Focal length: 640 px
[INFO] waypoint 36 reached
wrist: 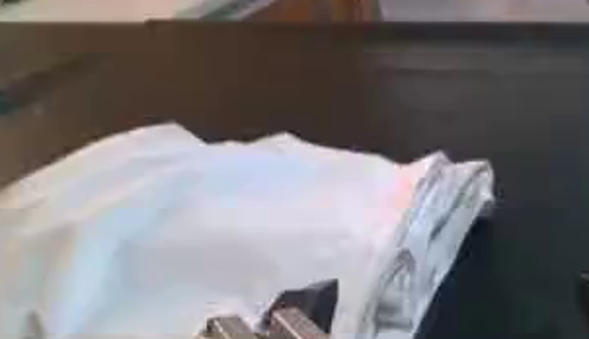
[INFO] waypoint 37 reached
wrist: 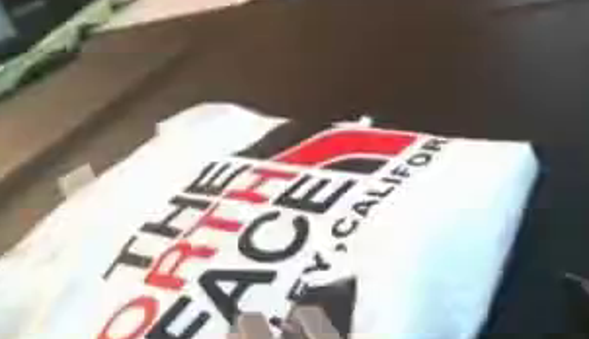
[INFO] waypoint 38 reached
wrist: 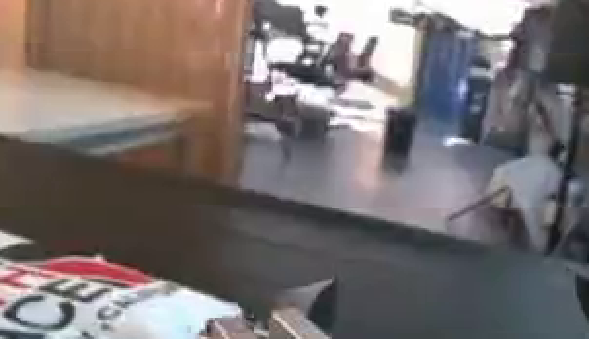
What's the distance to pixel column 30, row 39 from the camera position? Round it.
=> 182 centimeters
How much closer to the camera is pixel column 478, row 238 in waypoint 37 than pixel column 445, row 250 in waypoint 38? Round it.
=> 33 centimeters
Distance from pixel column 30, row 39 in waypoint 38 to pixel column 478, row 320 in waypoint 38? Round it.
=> 165 centimeters
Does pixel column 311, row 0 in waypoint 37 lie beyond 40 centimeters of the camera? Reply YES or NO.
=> YES
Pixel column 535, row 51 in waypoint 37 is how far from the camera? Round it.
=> 41 centimeters
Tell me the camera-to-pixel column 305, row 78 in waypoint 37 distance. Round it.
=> 54 centimeters
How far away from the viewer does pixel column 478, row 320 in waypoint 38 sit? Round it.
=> 46 centimeters
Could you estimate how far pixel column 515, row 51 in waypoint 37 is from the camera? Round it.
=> 42 centimeters
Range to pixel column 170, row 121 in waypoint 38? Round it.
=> 122 centimeters
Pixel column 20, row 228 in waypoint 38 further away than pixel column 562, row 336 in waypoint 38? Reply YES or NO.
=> YES
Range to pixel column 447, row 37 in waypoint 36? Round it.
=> 66 centimeters
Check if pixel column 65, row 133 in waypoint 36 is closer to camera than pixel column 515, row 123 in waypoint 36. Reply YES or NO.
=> NO
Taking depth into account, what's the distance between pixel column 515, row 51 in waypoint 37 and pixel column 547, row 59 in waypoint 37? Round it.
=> 3 centimeters
